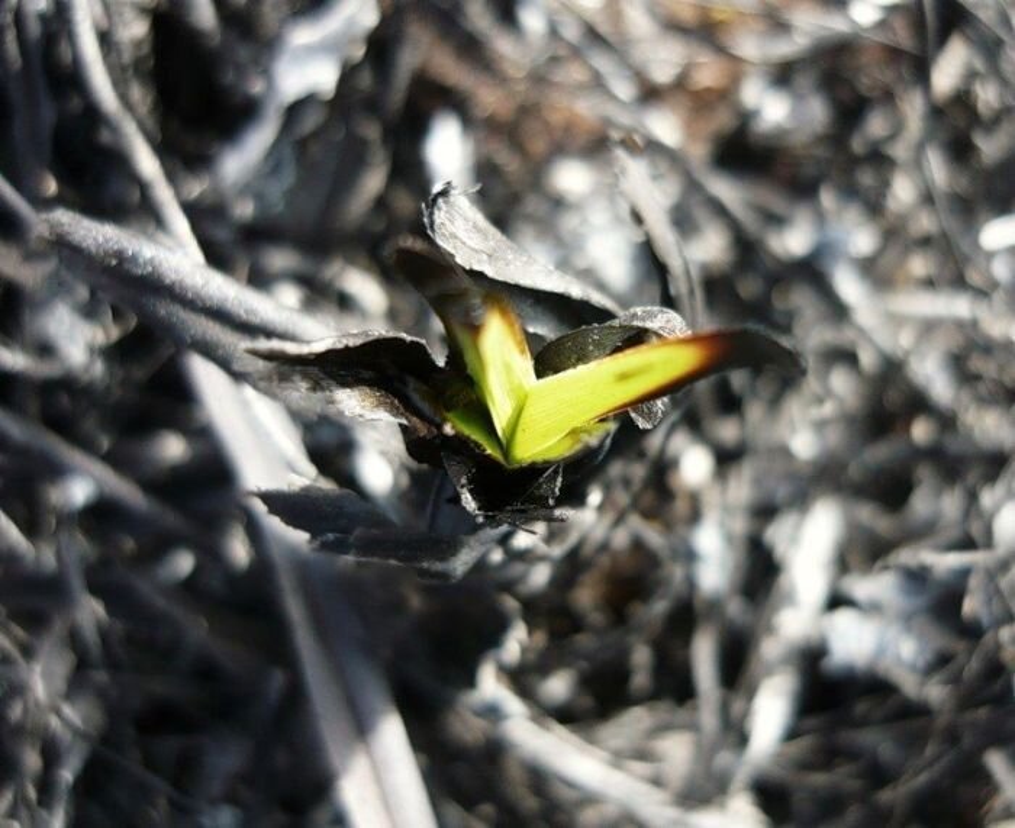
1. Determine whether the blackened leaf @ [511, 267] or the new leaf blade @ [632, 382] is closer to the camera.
The new leaf blade
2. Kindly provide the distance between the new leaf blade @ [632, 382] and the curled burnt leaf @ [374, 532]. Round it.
4cm
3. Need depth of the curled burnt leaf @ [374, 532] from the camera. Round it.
15cm
